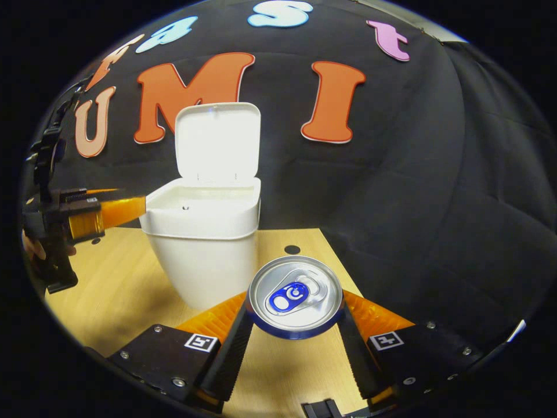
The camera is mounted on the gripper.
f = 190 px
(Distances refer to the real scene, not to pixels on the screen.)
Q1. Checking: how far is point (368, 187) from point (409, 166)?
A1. 6.9 inches

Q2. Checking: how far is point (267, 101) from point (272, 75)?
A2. 3.4 inches

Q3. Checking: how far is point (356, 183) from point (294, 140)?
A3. 10.9 inches

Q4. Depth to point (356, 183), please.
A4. 23.4 inches

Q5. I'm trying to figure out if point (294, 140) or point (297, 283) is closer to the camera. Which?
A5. point (297, 283)

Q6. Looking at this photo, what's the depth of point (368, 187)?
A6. 23.4 inches

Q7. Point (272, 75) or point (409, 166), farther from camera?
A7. point (409, 166)

